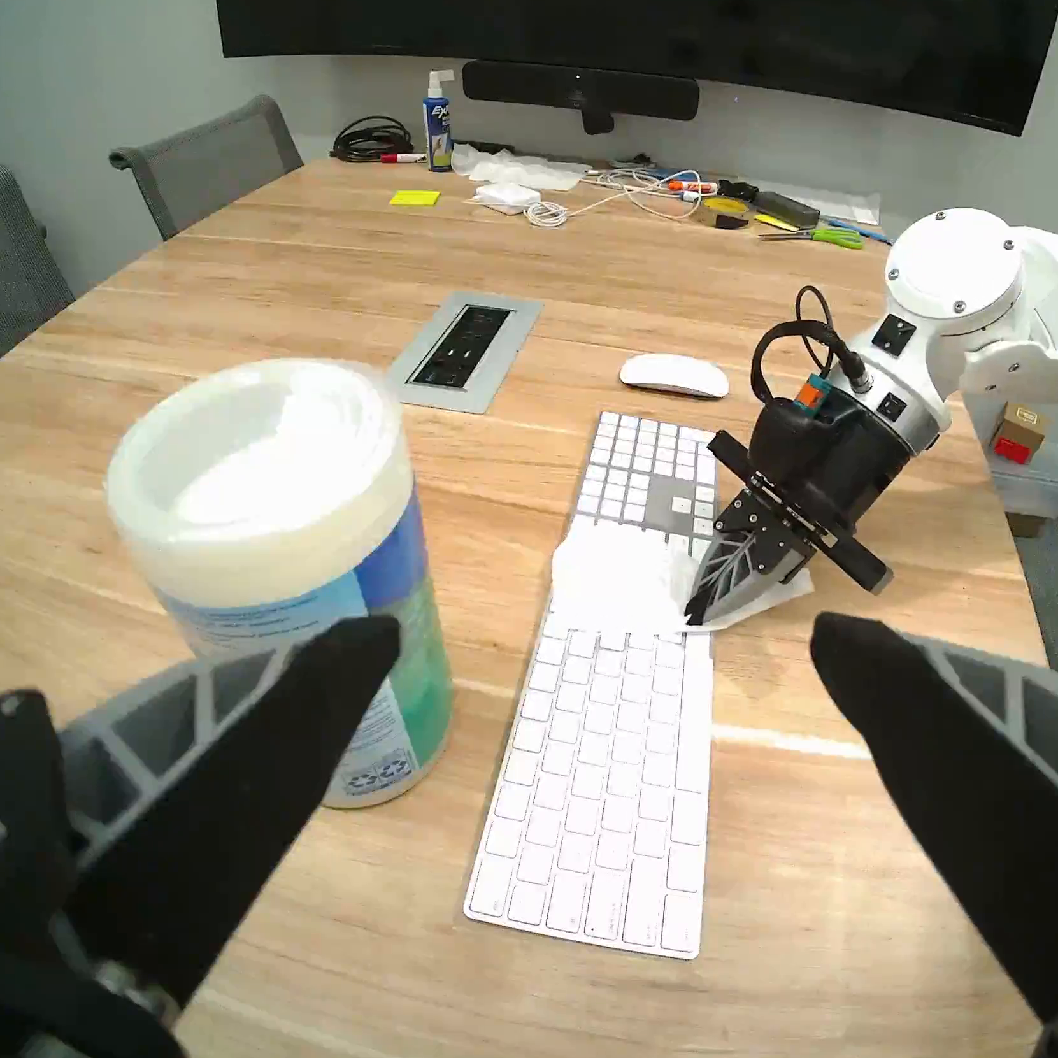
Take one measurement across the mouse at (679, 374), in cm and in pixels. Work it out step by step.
Actual span ≈ 11.4 cm
Opposite edges: (621, 366), (729, 382)
Apparent span = √((729 − 621)² + (382 − 366)²) = 109 px
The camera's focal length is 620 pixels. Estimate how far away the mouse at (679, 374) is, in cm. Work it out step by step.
Distance = focal length × actual span ÷ apparent span = 620 × 11.4 ÷ 109 = 64.8 cm
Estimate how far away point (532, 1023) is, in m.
0.242
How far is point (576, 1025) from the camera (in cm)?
24.2
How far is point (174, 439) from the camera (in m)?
0.208
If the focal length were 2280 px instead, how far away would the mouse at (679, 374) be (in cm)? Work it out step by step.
Distance = focal length × actual span ÷ apparent span = 2280 × 11.4 ÷ 109 = 238.5 cm
